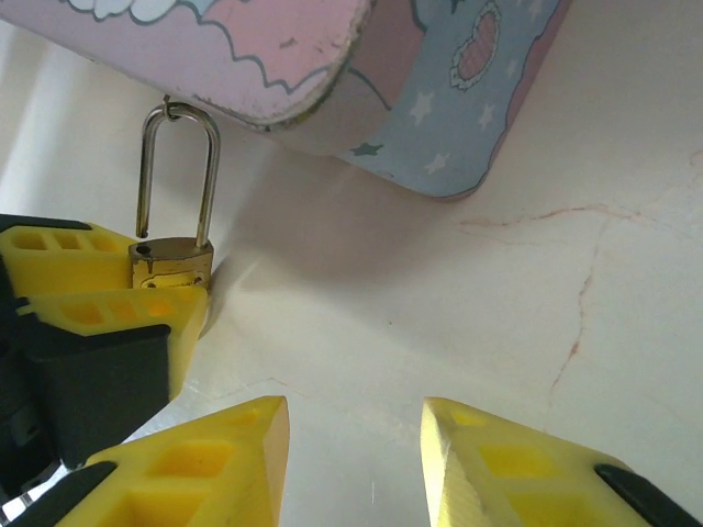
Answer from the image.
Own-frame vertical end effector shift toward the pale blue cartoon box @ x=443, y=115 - Up.
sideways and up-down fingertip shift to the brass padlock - 6.9 cm left; 0.1 cm up.
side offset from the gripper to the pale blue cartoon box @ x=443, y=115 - 1.8 cm right.
